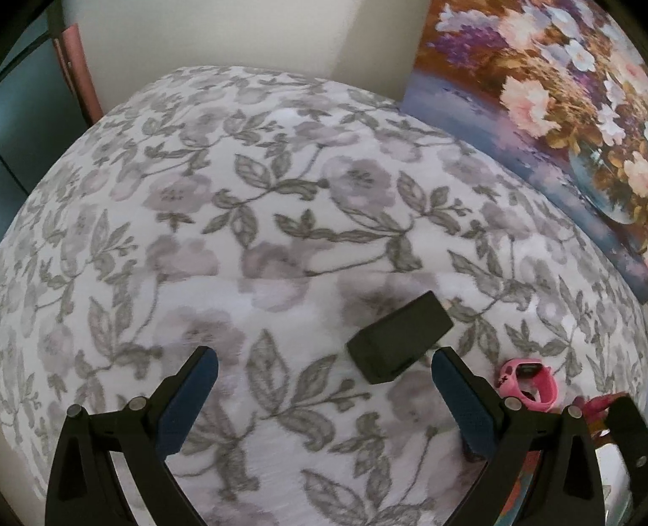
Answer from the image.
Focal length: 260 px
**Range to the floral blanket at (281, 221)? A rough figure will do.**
20 cm

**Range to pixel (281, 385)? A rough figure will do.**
14 cm

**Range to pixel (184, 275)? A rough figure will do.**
17 cm

